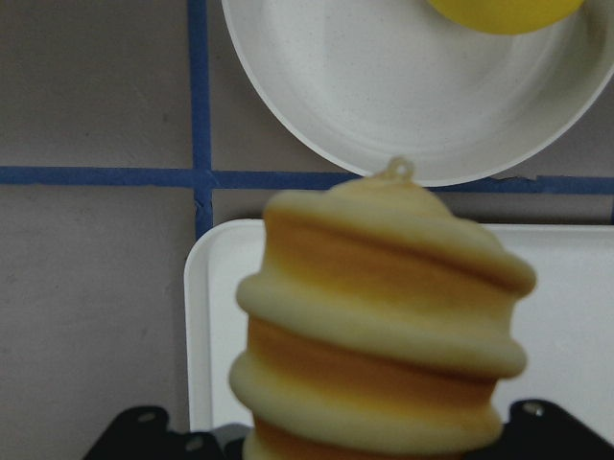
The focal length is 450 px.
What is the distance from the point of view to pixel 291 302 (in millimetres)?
98

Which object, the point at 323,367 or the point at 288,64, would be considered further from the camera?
the point at 288,64

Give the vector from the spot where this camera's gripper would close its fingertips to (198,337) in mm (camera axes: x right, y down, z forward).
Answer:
(-76, 5, 98)

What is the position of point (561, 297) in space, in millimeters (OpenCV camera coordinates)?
(150, 40, 265)

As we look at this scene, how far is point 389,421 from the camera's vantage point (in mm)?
92

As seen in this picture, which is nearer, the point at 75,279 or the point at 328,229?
the point at 328,229

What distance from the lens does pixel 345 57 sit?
0.23 metres

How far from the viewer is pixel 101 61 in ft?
0.77

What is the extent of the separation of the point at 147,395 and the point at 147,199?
0.397 ft

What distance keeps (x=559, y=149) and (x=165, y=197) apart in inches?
8.73

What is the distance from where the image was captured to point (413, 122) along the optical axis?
0.788ft

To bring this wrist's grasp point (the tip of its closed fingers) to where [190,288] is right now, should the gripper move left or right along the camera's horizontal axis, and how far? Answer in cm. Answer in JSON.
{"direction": "left", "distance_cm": 7.7}

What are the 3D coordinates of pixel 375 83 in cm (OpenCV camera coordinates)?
(3.5, -7.8, 23.7)

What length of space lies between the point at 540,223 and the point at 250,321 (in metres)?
0.21

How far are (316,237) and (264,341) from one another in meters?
0.03

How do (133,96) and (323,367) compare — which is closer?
(323,367)

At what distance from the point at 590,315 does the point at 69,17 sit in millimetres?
337

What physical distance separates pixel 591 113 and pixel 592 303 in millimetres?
111

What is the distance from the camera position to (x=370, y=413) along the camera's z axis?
92 mm

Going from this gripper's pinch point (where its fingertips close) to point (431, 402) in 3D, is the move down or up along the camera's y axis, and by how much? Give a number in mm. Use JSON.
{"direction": "up", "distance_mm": 21}

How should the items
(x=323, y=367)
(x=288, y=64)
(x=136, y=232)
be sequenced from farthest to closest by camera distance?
(x=136, y=232), (x=288, y=64), (x=323, y=367)

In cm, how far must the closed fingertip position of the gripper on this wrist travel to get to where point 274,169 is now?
13.0

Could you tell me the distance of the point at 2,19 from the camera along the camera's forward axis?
0.749ft

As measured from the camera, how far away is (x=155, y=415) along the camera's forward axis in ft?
0.37

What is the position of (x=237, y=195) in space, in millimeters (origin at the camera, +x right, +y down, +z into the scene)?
(-40, -19, 250)

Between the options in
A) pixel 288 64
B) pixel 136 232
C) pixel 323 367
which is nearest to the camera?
pixel 323 367

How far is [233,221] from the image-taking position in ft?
0.79
